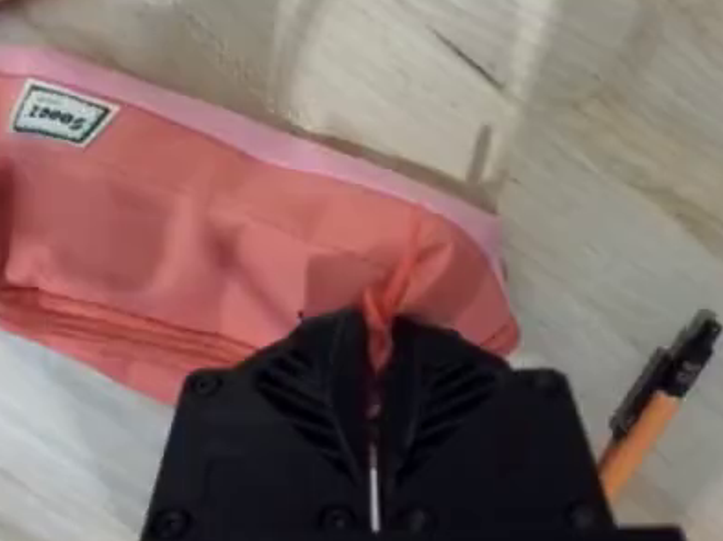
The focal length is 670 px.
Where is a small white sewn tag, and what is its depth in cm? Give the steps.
Pixel: (57, 113)
Edges: (17, 103), (106, 126)
Size in the image = sqrt((106 - 17)^2 + (126 - 103)^2) = 92 px
Physical size: about 3.3 cm
Distance = focal length * physical size / size in the image = 670 * 3.3 / 92 = 24.0 cm
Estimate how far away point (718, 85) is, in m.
0.214
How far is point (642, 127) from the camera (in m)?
0.225
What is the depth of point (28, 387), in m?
0.350
